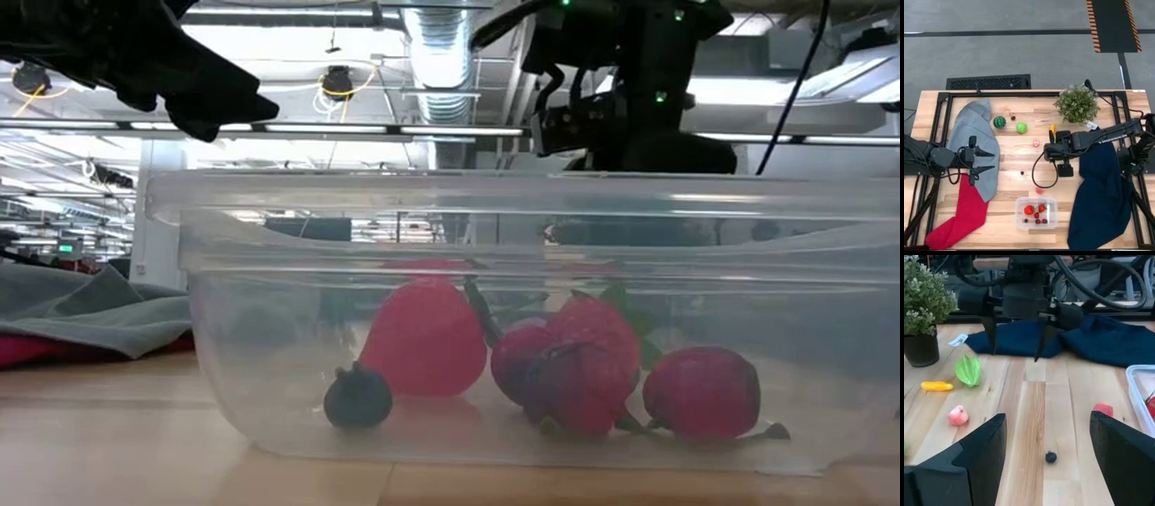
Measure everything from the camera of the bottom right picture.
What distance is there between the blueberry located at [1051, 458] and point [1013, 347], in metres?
0.307 metres.
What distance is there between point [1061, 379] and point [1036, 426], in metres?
0.134 metres.
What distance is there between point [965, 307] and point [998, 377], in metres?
0.162 metres.
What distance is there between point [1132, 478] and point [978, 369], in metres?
0.387 metres.
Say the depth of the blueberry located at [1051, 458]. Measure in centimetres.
28.9 centimetres.
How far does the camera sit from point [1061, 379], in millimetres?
444 millimetres.
